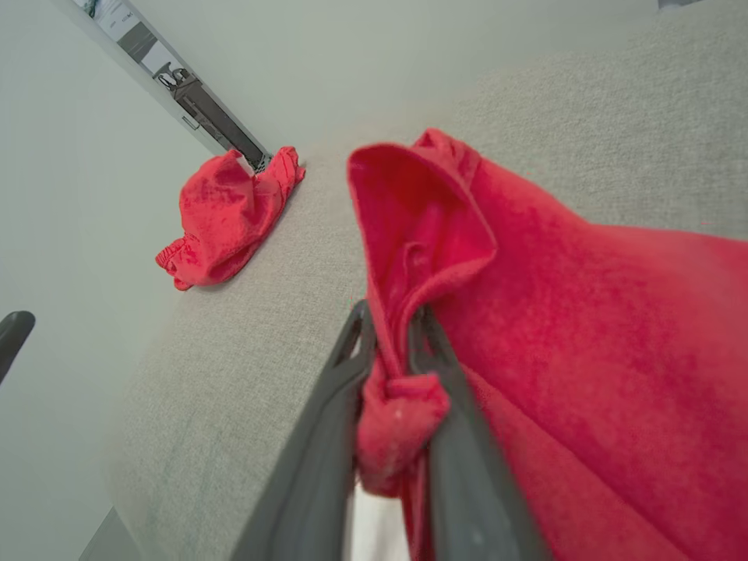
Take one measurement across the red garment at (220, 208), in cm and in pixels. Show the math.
Actual size ≈ 9.6 cm
Endpoints: (184, 186), (265, 237)
Size in the image = √((265 - 184)² + (237 - 186)²) = 96 px
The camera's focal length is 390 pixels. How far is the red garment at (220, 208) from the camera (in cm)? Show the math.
Distance from the camera = focal length · actual size / size in the image = 390 · 9.6 / 96 = 39.0 cm
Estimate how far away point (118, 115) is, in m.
0.73
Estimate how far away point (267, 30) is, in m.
0.78
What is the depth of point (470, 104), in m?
0.33
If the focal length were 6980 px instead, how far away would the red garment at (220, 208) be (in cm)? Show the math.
Distance from the camera = focal length · actual size / size in the image = 6980 · 9.6 / 96 = 698.0 cm
